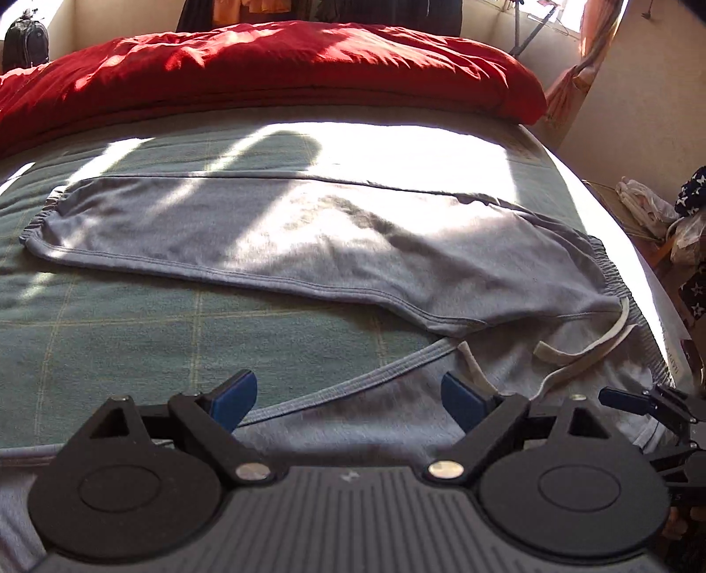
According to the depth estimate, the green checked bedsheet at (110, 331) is 24.3 centimeters from the camera.
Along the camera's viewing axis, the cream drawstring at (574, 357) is 29.8 centimeters out.
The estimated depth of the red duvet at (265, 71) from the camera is 53.7 centimeters.
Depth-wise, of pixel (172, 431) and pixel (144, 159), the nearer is pixel (172, 431).
